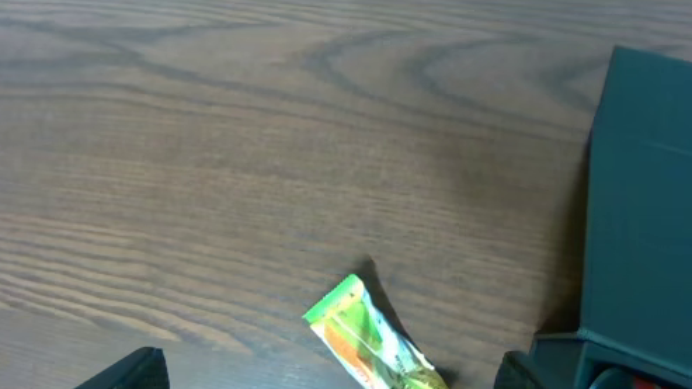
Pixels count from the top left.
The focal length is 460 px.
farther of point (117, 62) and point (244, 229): point (117, 62)
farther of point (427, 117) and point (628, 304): point (427, 117)
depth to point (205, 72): 41.4 cm
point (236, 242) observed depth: 36.4 cm
